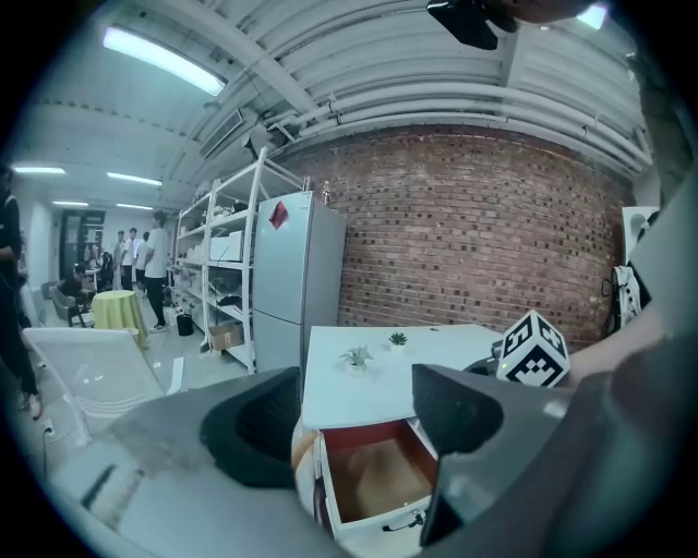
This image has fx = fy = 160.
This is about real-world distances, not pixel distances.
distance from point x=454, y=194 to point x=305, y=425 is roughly 60.5 inches
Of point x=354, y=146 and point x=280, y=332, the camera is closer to point x=280, y=332.
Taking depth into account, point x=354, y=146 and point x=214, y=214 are 63.3 inches apart.
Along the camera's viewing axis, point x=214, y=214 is 53.6 inches out.
